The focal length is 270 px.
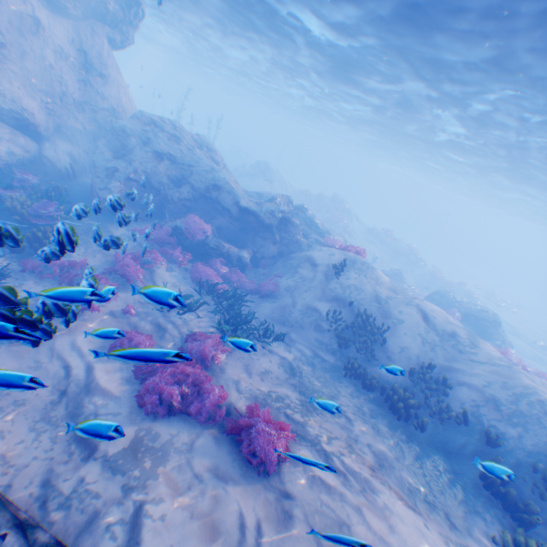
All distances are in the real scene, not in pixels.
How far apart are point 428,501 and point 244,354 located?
607 centimetres

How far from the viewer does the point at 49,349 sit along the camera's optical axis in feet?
23.2

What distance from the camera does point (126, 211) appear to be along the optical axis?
13.2m

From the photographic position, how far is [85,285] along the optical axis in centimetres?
466

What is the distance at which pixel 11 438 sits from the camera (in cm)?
516

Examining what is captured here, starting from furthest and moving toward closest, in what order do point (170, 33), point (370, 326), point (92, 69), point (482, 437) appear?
point (170, 33)
point (92, 69)
point (370, 326)
point (482, 437)

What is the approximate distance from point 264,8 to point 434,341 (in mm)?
18917

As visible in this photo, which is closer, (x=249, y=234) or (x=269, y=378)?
(x=269, y=378)

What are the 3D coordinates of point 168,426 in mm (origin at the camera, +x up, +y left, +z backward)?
(-3369, 2312, -6039)

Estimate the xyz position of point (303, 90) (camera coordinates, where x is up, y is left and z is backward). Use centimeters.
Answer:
(1888, -313, -2817)

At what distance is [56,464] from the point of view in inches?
193

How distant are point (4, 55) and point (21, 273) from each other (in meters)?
10.7

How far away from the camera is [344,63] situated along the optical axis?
1739 cm

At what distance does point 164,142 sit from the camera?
15664mm

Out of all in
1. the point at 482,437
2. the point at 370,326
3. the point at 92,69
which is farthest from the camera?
the point at 92,69

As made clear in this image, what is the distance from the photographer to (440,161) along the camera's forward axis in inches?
1309

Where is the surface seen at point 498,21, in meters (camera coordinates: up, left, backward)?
(8.23, -7.37, -8.95)

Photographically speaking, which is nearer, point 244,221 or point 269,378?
point 269,378

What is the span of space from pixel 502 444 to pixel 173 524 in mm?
8456

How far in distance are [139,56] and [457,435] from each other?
84805 millimetres

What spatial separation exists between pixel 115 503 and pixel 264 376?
4.88 meters

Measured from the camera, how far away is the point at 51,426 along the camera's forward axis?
18.2 ft

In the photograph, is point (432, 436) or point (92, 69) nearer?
point (432, 436)
